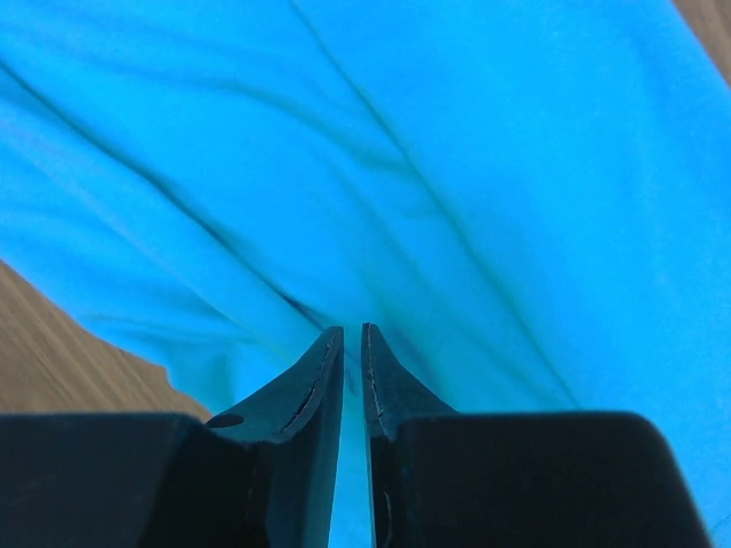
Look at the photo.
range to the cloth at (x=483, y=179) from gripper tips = 3 in
